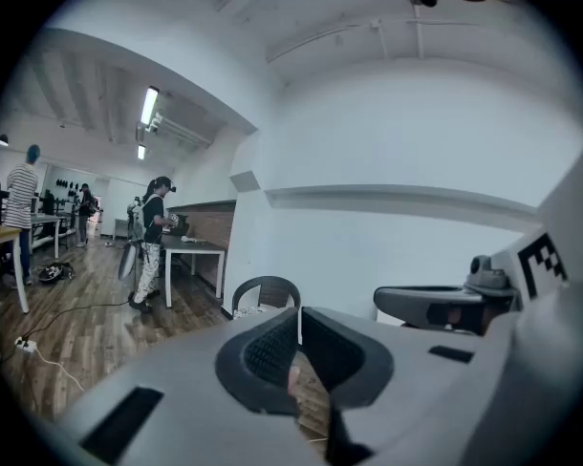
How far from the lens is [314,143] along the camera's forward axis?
1.133 metres

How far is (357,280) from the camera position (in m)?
0.971

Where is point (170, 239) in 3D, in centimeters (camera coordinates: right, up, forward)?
(-191.9, -9.5, 191.8)

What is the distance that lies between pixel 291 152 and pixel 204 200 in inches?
75.78

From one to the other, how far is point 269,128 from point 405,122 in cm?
131.5

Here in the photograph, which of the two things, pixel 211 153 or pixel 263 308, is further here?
pixel 211 153

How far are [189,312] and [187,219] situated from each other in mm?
2584

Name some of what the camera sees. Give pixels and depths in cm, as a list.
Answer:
- cushion [243, 312]: 104.9 cm
- chair [269, 293]: 124.7 cm

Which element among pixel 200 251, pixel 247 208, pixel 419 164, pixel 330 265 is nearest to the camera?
pixel 419 164

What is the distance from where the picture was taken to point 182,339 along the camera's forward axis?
0.055m

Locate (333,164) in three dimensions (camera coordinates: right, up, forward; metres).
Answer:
(0.315, 0.525, 1.018)

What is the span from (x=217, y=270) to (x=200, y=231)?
105.4 cm

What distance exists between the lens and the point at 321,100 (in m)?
1.152

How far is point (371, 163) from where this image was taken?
860mm

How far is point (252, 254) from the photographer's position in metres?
1.384

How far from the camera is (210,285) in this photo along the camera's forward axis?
2.161 m

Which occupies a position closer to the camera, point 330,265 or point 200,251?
point 330,265

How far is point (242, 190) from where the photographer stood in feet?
5.126
